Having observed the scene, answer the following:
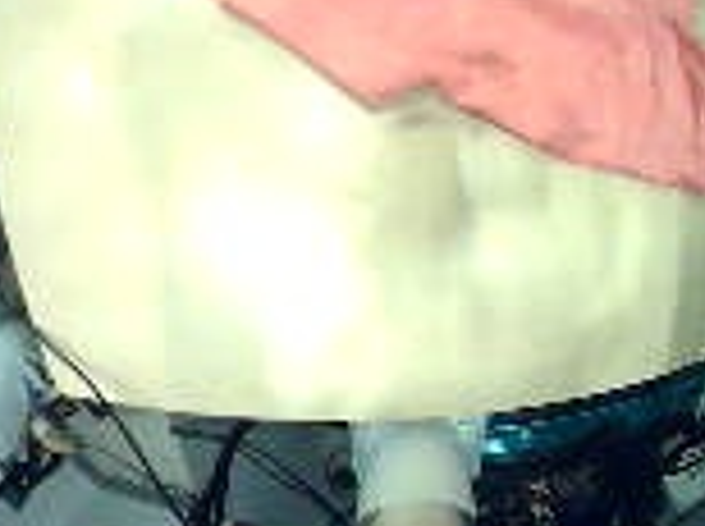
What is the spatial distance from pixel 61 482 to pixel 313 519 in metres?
1.942

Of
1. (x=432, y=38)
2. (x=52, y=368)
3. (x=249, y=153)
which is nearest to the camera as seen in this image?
(x=432, y=38)

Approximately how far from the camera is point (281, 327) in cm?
27.3

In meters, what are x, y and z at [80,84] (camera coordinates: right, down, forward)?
(-0.239, -0.170, 0.223)

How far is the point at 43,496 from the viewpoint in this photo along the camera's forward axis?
115.7 centimetres

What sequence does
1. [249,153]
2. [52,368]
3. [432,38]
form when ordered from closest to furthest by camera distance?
[432,38], [249,153], [52,368]

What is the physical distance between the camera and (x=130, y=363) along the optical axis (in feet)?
0.979

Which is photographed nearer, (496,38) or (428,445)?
(496,38)

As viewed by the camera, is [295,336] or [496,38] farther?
[295,336]

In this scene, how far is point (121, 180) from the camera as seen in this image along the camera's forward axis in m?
0.247

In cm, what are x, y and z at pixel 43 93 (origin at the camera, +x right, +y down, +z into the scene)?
(-29.6, -17.7, 22.5)

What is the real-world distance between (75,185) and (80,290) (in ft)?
0.374

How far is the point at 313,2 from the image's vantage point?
184 mm

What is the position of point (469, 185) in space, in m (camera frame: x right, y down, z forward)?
(0.082, -0.052, 0.237)

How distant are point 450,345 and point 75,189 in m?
0.364

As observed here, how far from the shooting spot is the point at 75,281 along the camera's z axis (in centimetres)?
27.8

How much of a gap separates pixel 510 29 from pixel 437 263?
168 millimetres

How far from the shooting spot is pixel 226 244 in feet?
0.843

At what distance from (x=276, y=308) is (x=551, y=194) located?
222 mm

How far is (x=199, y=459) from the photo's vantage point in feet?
1.808

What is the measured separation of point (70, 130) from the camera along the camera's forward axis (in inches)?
9.27

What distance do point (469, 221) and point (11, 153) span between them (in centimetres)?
46.1
